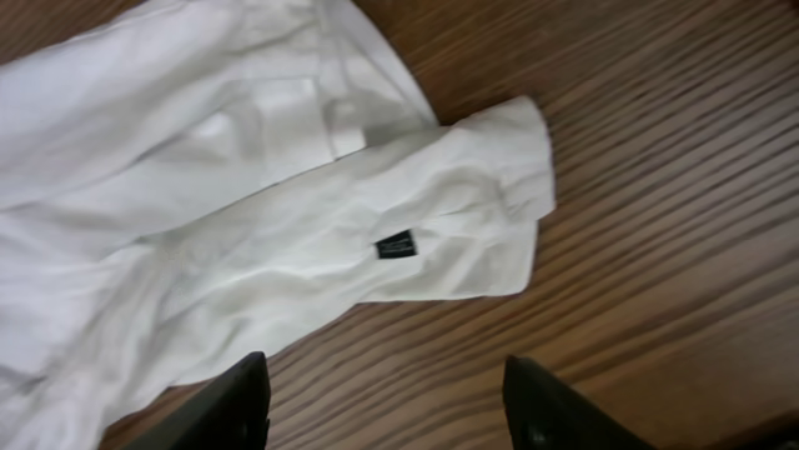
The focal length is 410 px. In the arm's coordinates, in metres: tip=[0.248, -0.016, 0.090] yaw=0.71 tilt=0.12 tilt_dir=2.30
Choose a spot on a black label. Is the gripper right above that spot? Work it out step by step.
Black label: pixel (395, 248)
Spot straight below the gripper: (397, 250)
Error right in the picture ≈ -0.001 m
Error up in the picture ≈ 0.001 m
Picture right, in the arm's axes = (cos(yaw), sin(yaw)) = (cos(0.71), sin(0.71)) = (0.758, 0.652)
Picture up, in the arm's axes = (-sin(yaw), cos(yaw)) = (-0.652, 0.758)
Move = error right × picture right + error up × picture up = -0.001 × (0.758, 0.652) + 0.001 × (-0.652, 0.758) = (-0.001, 0.000) m
Goal = tip + move = (0.248, -0.016) + (-0.001, 0.000) = (0.247, -0.016) m
Length of the move = √((-0.001)² + 0.000²) = 0.001 m
Lined up (within 0.02 m)? 0.001 < 0.02, so yes
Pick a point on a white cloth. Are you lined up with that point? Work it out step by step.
White cloth: pixel (195, 219)
Spot straight below the gripper: (397, 250)
Error right in the picture ≈ -0.085 m
Error up in the picture ≈ 0.011 m
Picture right, in the arm's axes = (cos(yaw), sin(yaw)) = (cos(0.71), sin(0.71)) = (0.758, 0.652)
Picture up, in the arm's axes = (-sin(yaw), cos(yaw)) = (-0.652, 0.758)
Move = error right × picture right + error up × picture up = -0.085 × (0.758, 0.652) + 0.011 × (-0.652, 0.758) = (-0.072, -0.047) m
Goal = tip + move = (0.248, -0.016) + (-0.072, -0.047) = (0.176, -0.063) m
Length of the move = √((-0.072)² + (-0.047)²) = 0.086 m
Lined up (within 0.02 m)? 0.086 ≥ 0.02, so no
